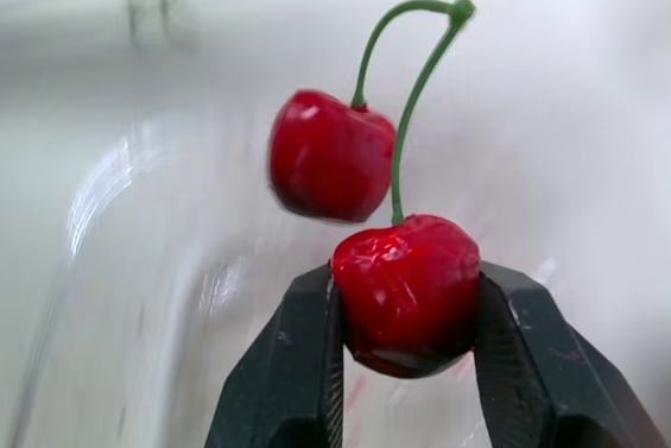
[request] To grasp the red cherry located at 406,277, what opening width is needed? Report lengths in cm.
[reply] 2.4cm
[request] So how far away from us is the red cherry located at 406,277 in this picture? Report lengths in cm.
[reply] 7.9cm
